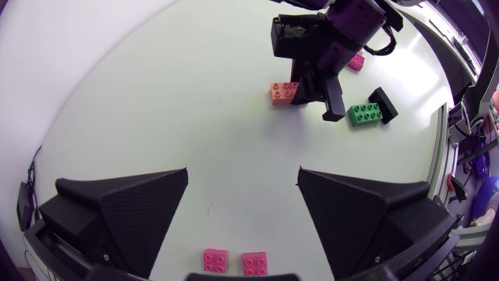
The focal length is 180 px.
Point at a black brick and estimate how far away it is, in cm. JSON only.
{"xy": [382, 103], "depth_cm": 24.1}
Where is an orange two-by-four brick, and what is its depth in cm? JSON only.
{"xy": [282, 93], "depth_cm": 27.2}
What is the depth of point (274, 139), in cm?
26.5
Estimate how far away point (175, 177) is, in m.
0.093
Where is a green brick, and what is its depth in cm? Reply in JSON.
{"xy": [364, 114], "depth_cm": 24.6}
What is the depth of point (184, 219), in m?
0.229
